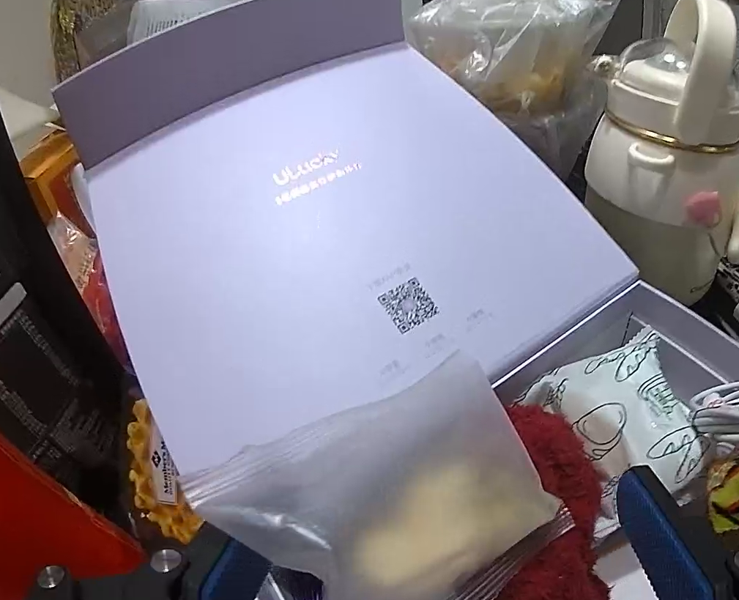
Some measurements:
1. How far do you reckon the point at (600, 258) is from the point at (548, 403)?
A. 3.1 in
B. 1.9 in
A
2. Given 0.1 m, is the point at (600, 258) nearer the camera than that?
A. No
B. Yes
A
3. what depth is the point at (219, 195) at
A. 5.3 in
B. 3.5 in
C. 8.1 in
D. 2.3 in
C
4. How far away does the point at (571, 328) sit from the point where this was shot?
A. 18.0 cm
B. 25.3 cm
A
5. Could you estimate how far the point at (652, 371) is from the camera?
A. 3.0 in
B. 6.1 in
B
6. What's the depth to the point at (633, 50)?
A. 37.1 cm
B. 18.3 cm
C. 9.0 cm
B
